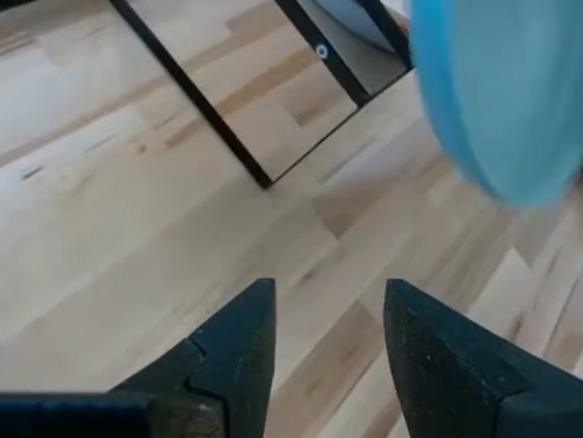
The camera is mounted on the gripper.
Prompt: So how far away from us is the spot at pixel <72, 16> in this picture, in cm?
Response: Estimated at 34.7 cm.

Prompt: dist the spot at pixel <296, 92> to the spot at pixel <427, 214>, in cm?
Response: Roughly 16.9 cm in a straight line.

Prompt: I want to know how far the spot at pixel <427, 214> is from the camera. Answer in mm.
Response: Roughly 455 mm.

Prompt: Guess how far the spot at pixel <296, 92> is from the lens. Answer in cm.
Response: 42.7 cm or so.

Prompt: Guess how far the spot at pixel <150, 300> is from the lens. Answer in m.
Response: The camera is 0.309 m from the spot at pixel <150, 300>.

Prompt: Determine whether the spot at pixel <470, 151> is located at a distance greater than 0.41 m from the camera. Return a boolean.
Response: False

